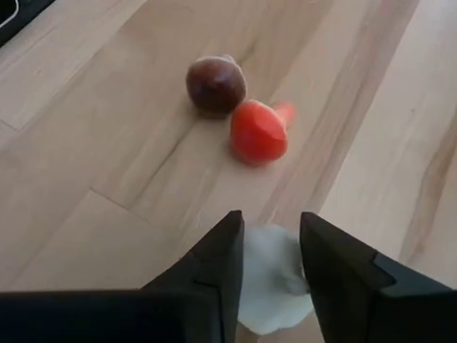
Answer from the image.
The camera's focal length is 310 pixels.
the brown mushroom seen at column 216, row 85 width estimate: 2.6 cm
the brown mushroom seen at column 216, row 85 depth value: 13.2 cm
